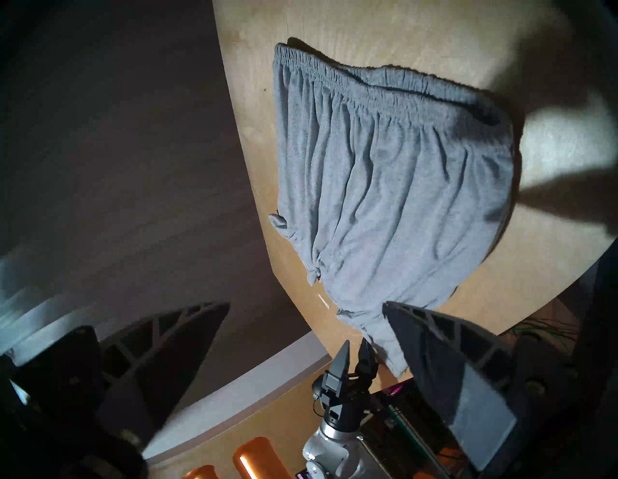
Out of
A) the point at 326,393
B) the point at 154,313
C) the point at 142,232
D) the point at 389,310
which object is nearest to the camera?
the point at 389,310

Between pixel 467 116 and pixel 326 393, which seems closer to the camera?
pixel 467 116

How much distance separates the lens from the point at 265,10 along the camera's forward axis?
0.790ft

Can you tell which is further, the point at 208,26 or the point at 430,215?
the point at 208,26

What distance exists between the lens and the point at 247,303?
2.110 m

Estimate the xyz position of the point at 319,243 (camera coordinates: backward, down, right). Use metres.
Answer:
(-0.405, 0.012, 0.023)

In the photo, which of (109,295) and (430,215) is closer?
(430,215)

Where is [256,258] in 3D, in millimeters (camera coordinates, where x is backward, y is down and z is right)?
(-1793, 166, -377)

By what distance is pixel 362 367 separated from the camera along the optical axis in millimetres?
454

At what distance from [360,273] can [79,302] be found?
1.618 m

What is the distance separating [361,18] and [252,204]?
1.333 metres

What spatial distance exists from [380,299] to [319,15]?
0.336 m

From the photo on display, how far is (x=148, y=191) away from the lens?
1.021 m

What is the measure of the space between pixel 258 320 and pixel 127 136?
1.939 metres

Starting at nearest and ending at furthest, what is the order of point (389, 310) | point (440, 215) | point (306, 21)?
point (389, 310) → point (440, 215) → point (306, 21)

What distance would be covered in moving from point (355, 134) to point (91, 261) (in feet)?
4.684

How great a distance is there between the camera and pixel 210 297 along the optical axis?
177.6 cm

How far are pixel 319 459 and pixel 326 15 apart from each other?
652mm

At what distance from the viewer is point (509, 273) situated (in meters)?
0.155

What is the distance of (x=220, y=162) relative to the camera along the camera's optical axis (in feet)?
3.762

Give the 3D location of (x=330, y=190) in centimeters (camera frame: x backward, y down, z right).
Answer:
(-29.6, -5.9, 3.2)

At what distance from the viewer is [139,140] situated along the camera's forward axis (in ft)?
2.827

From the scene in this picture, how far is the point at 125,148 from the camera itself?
84.5 centimetres
